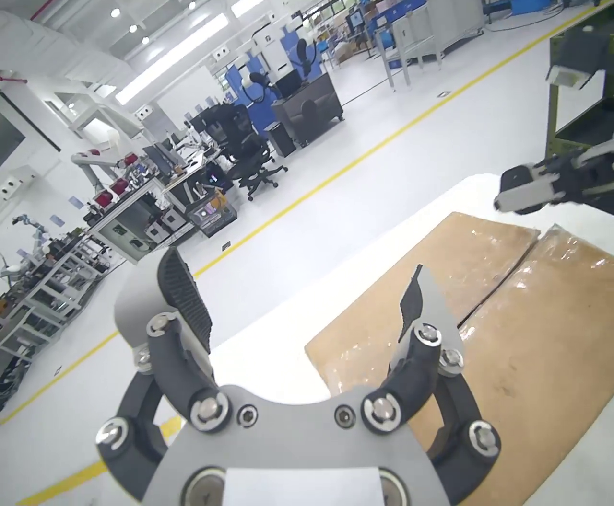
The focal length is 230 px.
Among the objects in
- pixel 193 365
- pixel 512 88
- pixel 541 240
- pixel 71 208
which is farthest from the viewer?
pixel 71 208

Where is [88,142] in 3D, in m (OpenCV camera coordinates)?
(-4.811, -2.580, 4.885)

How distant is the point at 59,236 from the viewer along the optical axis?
4.33 meters

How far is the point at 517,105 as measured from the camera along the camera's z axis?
165.8 centimetres

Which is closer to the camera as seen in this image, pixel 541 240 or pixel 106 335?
pixel 541 240

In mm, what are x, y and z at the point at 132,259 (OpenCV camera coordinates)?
(-2334, 51, 3116)

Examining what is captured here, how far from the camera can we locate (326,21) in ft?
16.33

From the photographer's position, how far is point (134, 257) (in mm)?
3139

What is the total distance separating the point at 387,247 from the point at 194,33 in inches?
304.10

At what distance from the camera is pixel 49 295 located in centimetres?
338.2

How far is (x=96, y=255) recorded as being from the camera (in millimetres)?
4307

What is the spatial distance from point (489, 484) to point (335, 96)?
152.34 inches

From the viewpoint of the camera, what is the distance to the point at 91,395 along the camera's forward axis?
1.86 metres

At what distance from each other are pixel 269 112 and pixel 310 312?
4080 millimetres

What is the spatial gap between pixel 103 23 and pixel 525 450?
809.9 cm

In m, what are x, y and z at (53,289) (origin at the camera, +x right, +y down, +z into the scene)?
(-3.980, 0.541, 3.449)

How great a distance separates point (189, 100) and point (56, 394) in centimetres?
586.0

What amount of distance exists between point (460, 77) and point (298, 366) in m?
3.53

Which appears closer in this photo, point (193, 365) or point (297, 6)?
point (193, 365)

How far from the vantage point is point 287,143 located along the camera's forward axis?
11.450ft

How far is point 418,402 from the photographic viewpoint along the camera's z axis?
0.211ft

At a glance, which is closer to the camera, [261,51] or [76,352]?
[76,352]

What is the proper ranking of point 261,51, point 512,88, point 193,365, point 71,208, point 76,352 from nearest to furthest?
1. point 193,365
2. point 512,88
3. point 76,352
4. point 261,51
5. point 71,208
